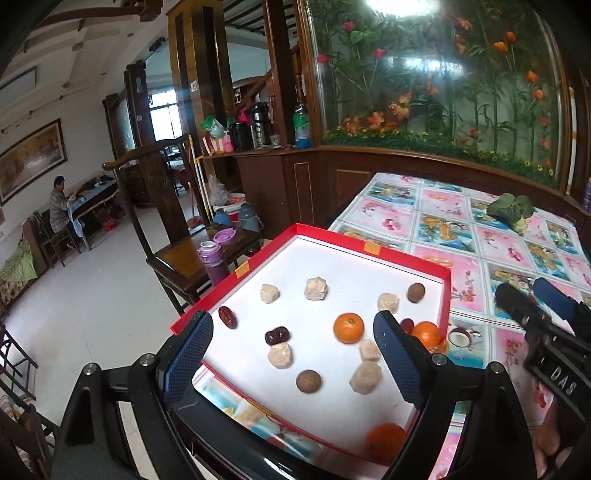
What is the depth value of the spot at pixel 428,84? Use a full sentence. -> Looking through the camera, the spot at pixel 428,84 is about 884 mm away.
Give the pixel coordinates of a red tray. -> 446,291
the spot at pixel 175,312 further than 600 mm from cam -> Yes
